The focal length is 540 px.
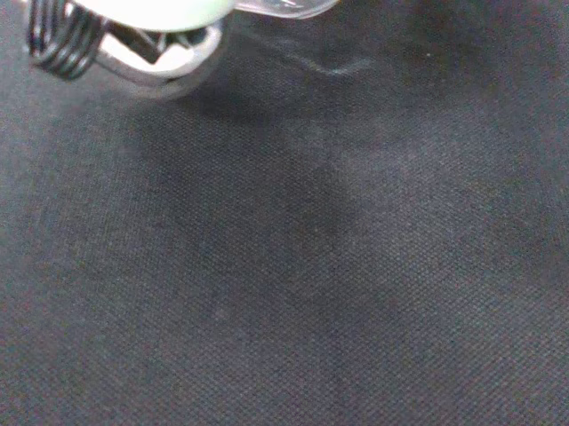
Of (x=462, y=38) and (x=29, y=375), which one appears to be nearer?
(x=29, y=375)

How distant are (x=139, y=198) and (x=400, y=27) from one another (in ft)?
0.269

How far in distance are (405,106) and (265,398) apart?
0.078 meters

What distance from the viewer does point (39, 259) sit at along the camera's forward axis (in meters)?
0.116

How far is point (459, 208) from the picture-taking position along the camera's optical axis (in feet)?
0.402

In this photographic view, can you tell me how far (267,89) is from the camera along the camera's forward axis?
13.8 centimetres

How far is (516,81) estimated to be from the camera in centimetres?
13.7

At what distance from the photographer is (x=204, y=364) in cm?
10.5

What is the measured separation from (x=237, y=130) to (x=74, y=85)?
0.140ft

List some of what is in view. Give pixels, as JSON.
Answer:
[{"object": "weighing funnel", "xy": [282, 8]}]

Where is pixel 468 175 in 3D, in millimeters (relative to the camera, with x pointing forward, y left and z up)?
(127, -42, 9)

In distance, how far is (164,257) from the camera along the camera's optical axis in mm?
116

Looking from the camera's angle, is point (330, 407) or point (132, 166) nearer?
point (330, 407)

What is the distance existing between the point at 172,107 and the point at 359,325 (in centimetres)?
7.0

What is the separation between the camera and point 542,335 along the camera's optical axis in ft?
0.353

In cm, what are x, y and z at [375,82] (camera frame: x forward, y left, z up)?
(13.8, -2.2, 3.3)

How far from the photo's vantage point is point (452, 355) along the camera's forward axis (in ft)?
0.348
